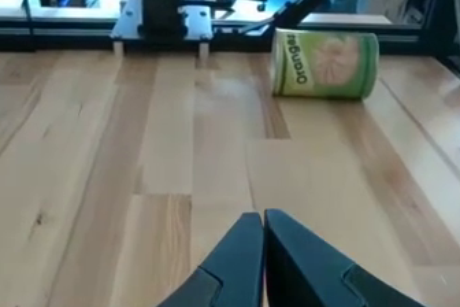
Longest side of the green-labelled can located at [326, 60] — how long? Answer in cm. Tell me briefly. In real life, the green-labelled can located at [326, 60] is about 10.4 cm long.
For a two-finger grasp, how wide is the green-labelled can located at [326, 60]? Answer in cm. Tell me briefly. The estimated width of the green-labelled can located at [326, 60] is 6.5 cm.
what depth is the green-labelled can located at [326, 60] at
Answer in cm. Tell me briefly. The green-labelled can located at [326, 60] lies at roughly 44.5 cm from the camera.
